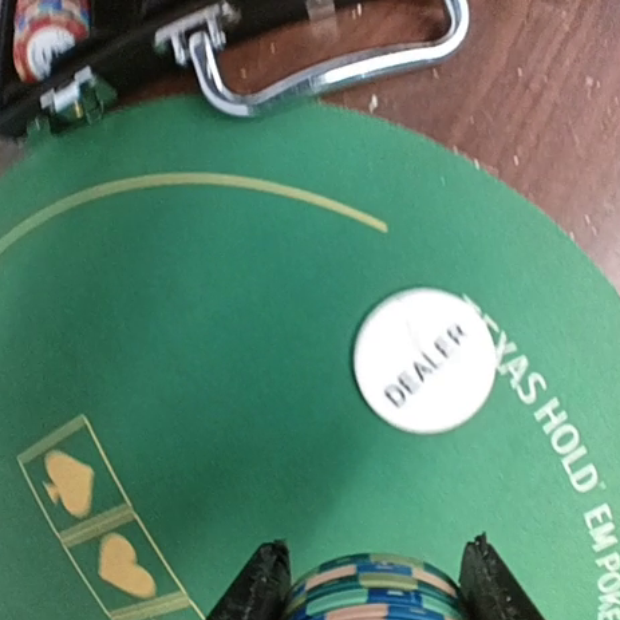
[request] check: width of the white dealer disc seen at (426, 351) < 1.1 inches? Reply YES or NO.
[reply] NO
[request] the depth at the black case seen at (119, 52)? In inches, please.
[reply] about 5.1 inches
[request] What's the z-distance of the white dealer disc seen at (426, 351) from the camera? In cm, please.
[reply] about 15.1 centimetres
